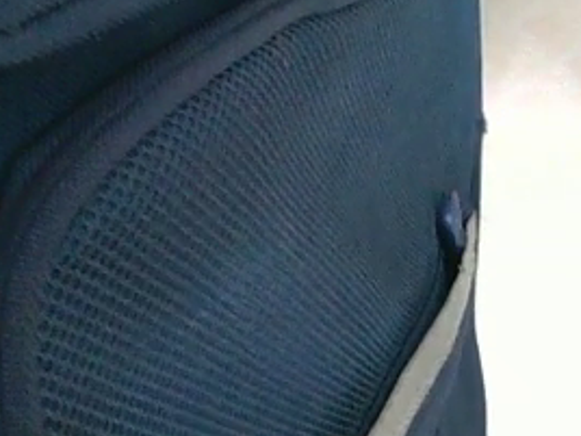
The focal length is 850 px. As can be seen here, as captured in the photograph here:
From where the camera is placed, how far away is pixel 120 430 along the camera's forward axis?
0.12m

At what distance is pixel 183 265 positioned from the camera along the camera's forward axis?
13.5 cm

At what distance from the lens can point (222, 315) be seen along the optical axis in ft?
0.48

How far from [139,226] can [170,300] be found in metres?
0.01

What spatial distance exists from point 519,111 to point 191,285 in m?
0.58

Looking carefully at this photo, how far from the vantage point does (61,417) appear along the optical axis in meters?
0.11

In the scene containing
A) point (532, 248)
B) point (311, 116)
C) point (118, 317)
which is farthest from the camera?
point (532, 248)

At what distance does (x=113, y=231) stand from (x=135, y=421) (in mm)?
30

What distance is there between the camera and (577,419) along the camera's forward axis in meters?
0.60

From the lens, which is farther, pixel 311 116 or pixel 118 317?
pixel 311 116

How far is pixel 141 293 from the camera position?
126 mm

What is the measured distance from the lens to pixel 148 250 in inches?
5.01

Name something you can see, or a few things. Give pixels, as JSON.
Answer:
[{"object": "navy mesh pocket", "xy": [241, 313]}]

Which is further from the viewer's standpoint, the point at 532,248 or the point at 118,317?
the point at 532,248

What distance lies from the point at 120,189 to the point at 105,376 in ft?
0.09

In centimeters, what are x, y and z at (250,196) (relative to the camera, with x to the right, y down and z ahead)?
(-0.7, -0.4, 15.2)

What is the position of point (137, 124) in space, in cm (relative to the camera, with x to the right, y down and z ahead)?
(-2.3, -1.4, 12.4)

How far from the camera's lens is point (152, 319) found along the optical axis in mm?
129
